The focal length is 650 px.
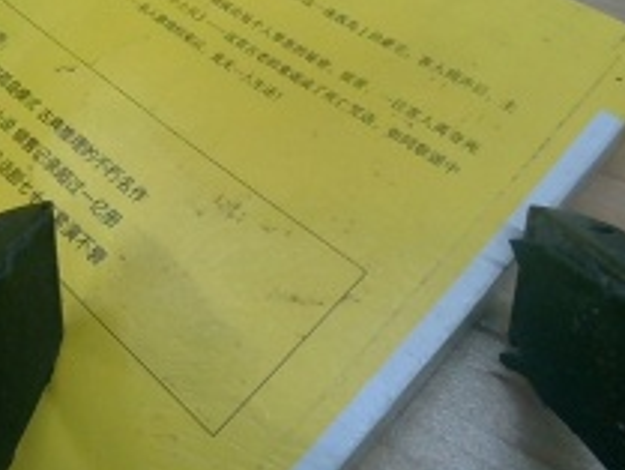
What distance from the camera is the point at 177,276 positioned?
92 mm

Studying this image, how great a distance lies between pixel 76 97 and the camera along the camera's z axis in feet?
0.363

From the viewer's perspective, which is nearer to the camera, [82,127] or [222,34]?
[82,127]

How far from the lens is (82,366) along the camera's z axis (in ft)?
0.284

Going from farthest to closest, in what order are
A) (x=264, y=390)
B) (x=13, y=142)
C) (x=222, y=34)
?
(x=222, y=34), (x=13, y=142), (x=264, y=390)

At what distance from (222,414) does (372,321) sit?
1.08 inches

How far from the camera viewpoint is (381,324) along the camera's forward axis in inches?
3.88

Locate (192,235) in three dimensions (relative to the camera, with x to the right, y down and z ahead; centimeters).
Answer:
(-1.8, 0.0, 9.5)

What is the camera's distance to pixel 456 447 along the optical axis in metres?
0.102

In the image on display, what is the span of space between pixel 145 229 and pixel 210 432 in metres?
0.032

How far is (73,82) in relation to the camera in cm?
11.3

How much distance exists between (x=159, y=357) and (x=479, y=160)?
62mm

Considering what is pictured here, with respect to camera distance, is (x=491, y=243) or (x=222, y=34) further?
(x=222, y=34)

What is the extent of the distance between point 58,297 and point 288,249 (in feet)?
0.108

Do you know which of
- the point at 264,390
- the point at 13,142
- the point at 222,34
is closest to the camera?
the point at 264,390

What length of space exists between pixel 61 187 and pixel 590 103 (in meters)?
0.090

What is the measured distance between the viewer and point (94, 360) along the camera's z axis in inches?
3.42

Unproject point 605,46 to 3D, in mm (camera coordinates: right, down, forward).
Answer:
(52, -34, 122)

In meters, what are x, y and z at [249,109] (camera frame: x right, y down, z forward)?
(-0.011, -0.021, 0.106)

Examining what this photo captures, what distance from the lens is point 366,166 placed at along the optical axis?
0.101 m

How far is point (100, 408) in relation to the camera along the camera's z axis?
84 millimetres
